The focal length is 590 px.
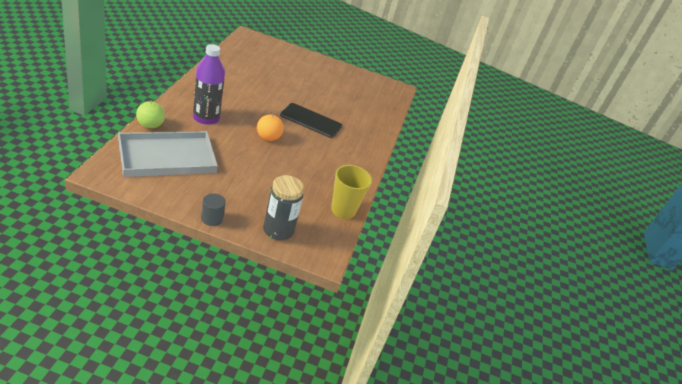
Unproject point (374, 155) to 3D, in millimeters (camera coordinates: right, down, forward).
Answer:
(85, -93, 1494)

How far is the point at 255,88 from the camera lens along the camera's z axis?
5.263 ft

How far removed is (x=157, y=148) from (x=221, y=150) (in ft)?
0.469

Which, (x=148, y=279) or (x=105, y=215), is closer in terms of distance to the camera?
(x=148, y=279)

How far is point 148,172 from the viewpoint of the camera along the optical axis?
4.072 feet

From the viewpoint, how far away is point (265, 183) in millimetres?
1315

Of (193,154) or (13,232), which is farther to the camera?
(13,232)

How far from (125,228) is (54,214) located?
10.83 inches

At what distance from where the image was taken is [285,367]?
2031 millimetres

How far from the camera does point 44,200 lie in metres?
2.356

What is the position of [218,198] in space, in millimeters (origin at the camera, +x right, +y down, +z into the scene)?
(-241, 13, 1171)

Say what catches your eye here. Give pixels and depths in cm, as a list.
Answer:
- jar (283, 207): 112.7 cm
- tray (166, 153): 131.0 cm
- phone (311, 120): 153.4 cm
- cylinder (213, 209): 114.9 cm

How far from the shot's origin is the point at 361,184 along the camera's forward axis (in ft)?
4.217

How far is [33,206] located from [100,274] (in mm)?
442

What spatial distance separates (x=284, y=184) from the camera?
113.1 cm

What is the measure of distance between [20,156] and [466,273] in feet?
6.467

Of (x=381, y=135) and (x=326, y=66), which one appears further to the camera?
(x=326, y=66)

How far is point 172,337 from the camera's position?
2.021 metres
